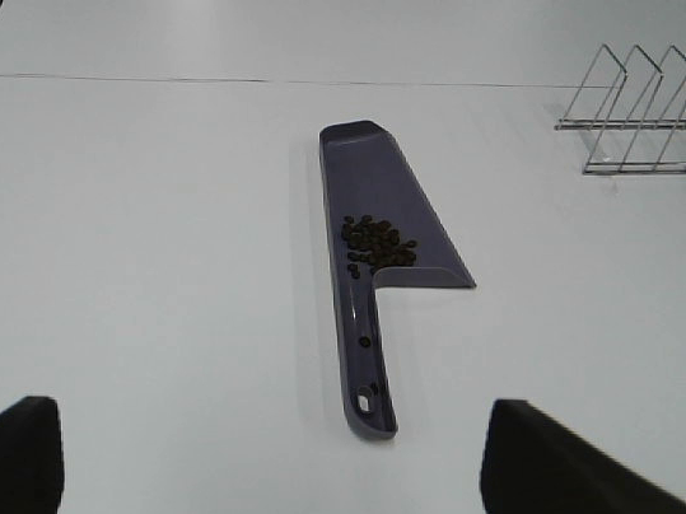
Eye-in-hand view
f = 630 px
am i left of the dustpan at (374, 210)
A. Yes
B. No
A
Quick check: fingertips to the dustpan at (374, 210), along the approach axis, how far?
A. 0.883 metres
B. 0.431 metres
B
